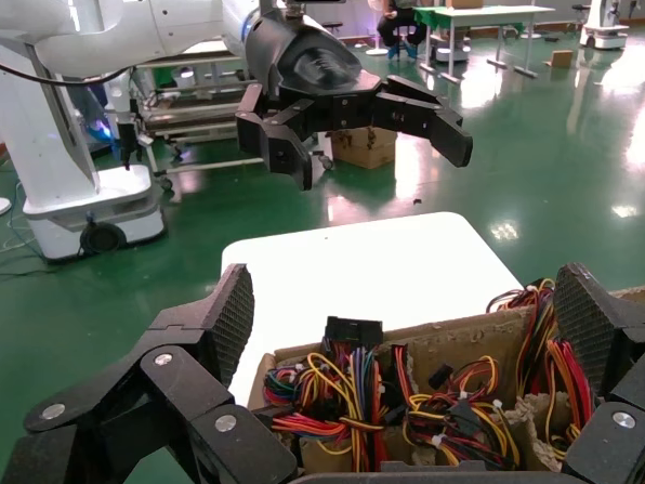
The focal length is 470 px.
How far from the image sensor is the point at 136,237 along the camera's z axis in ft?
7.435

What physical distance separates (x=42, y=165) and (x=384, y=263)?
1474mm

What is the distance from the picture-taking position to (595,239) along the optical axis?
7.110 feet

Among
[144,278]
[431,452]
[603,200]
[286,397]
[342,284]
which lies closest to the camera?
[431,452]

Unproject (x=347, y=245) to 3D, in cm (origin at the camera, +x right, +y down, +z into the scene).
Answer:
(6.0, 0.8, 107.2)

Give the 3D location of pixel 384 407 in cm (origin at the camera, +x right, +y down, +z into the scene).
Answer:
(4.7, 12.4, 34.9)

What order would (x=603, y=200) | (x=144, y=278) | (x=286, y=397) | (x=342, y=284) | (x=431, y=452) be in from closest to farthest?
(x=431, y=452) < (x=286, y=397) < (x=342, y=284) < (x=144, y=278) < (x=603, y=200)

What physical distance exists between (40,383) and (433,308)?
136.5 cm

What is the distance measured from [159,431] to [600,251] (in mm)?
2389

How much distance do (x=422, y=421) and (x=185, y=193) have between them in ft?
8.632

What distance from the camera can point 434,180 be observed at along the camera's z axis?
9.361 feet

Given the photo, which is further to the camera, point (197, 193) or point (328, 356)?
point (197, 193)

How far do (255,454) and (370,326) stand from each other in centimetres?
32.5

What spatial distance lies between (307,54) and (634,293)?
1.229 ft

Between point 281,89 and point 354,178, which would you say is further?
point 354,178

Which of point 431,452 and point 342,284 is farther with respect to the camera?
point 342,284

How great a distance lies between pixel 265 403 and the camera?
40.1 cm

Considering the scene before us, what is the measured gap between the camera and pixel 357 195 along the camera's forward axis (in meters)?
2.699

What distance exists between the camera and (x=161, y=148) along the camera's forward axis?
3324 millimetres

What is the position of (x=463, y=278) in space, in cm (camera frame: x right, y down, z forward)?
(28.2, 7.3, 91.7)

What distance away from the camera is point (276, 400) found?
0.383m

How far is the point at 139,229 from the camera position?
224.8 cm

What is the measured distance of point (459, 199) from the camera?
261.8 cm
